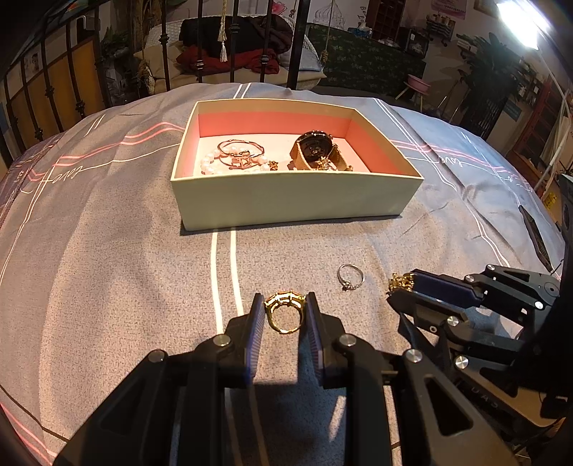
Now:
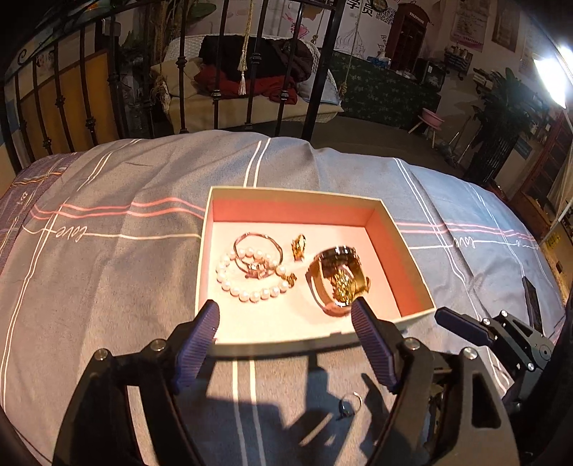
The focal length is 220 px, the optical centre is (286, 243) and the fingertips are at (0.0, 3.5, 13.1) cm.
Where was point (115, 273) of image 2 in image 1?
[106, 185]
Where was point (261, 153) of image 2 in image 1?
[243, 92]
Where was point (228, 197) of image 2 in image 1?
[212, 111]
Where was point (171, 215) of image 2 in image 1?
[161, 135]
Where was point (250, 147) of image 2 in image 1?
[232, 87]
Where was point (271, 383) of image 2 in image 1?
[254, 250]
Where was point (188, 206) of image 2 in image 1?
[177, 127]
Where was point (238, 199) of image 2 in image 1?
[221, 112]
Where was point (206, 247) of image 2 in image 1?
[190, 141]
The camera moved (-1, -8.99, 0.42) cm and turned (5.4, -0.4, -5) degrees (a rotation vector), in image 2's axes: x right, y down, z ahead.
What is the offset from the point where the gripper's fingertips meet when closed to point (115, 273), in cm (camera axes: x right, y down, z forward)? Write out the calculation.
In image 1: (106, 185)
Lens distortion: too large to triangulate
Depth by eye ≈ 16.9 cm
Right of the camera ≈ -17.0 cm
Down from the camera ≈ 3.0 cm
From the fingertips = (right, down, depth) - fingertips = (-17.0, 3.0, 16.9) - (0.0, 3.5, 13.1) = (-17.0, -0.5, 3.8) cm
Between the fingers? no
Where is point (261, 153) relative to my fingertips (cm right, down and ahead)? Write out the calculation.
In image 1: (243, 92)
Lens distortion: too large to triangulate
Depth by eye ≈ 32.4 cm
Right of the camera ≈ -3.9 cm
Down from the camera ≈ -14.0 cm
From the fingertips = (right, down, depth) - fingertips = (-3.9, -14.0, 32.4) - (0.0, 3.5, 13.1) = (-3.9, -17.5, 19.3) cm
Between the fingers? no
